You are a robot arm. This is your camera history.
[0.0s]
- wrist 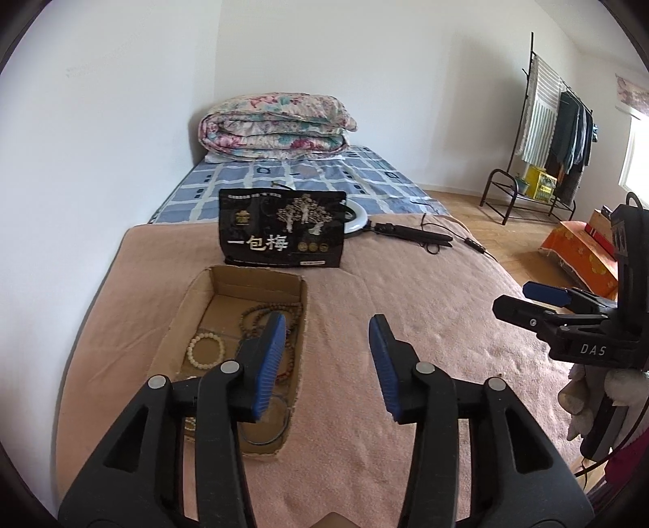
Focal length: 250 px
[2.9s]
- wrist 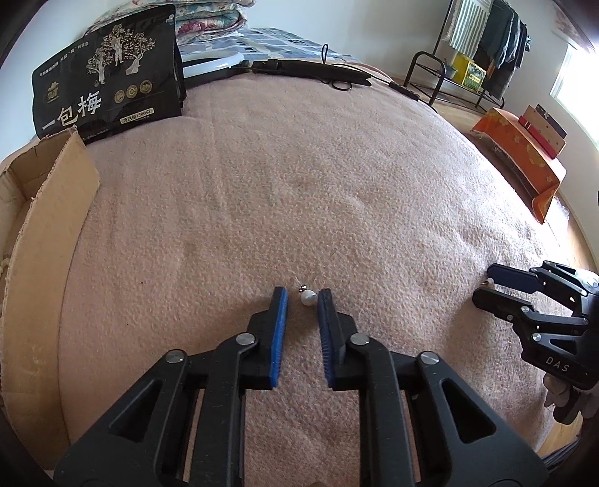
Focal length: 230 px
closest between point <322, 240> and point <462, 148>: Point <322, 240>
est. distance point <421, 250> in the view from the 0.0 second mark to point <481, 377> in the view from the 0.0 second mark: 34.3 centimetres
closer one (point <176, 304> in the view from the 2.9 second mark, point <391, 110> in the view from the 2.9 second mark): Point <176, 304> in the view from the 2.9 second mark
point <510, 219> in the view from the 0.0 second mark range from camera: 176.0 centimetres
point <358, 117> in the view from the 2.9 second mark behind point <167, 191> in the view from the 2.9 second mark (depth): 10.3 centimetres
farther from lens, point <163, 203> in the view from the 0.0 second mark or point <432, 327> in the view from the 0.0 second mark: Point <163, 203> in the view from the 0.0 second mark
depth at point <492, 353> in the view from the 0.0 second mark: 34.3 centimetres
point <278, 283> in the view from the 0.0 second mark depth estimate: 38.4 centimetres
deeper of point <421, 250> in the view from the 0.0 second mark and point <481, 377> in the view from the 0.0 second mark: Point <421, 250> in the view from the 0.0 second mark
